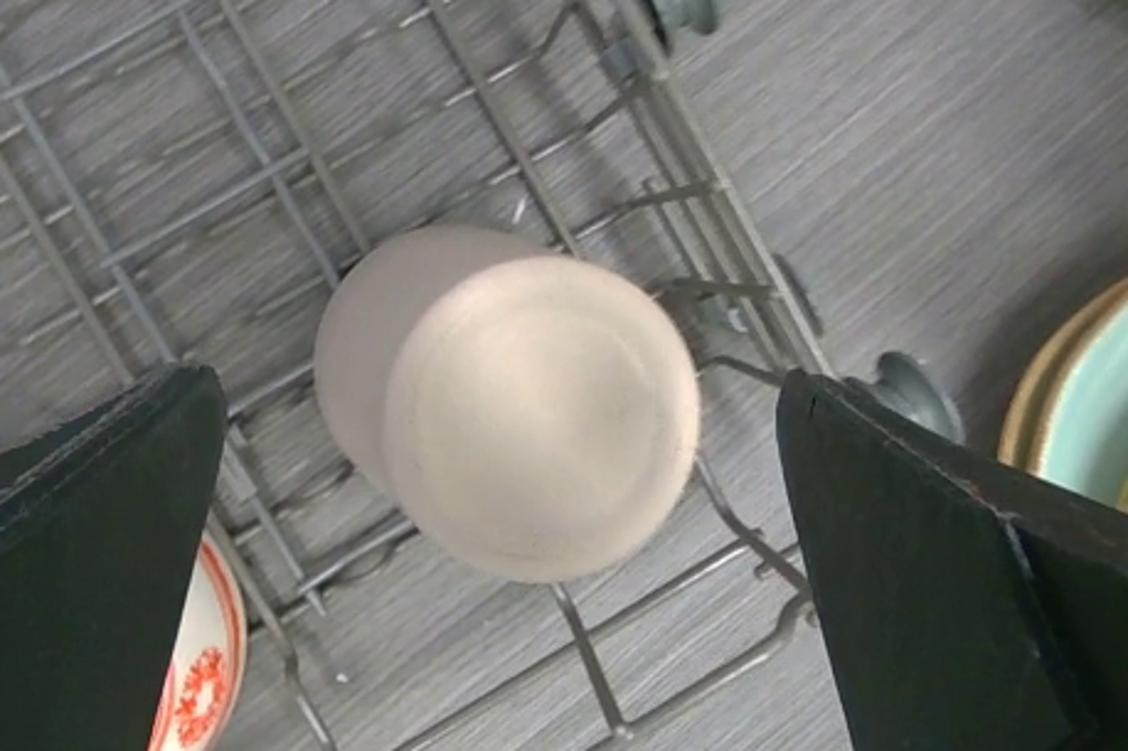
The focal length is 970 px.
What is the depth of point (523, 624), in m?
0.314
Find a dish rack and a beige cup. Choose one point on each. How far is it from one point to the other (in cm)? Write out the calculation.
Dish rack: pixel (114, 43), depth ≈ 29.1 cm
Beige cup: pixel (508, 387), depth ≈ 17.6 cm
Gap in the image plane ≈ 15.0 cm
Depth gap = 29.1 − 17.6 = 11.5 cm
Distance = √(gap in the image plane² + depth gap²) = √(15.0² + 11.5²) = 18.9 cm
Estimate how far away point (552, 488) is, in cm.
17.7
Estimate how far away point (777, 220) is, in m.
0.323
